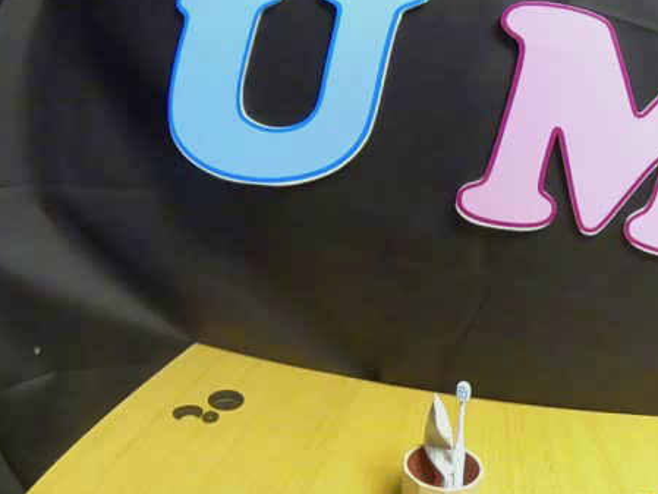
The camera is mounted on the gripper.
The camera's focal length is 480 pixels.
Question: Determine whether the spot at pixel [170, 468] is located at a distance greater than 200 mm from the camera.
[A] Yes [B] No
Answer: [A] Yes

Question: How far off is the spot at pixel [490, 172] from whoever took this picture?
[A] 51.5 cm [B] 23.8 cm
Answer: [A] 51.5 cm

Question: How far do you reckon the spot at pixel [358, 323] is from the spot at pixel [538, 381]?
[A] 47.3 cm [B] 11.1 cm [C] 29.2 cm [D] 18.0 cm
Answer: [C] 29.2 cm

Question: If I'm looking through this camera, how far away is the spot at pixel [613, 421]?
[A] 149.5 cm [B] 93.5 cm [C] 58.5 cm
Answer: [C] 58.5 cm

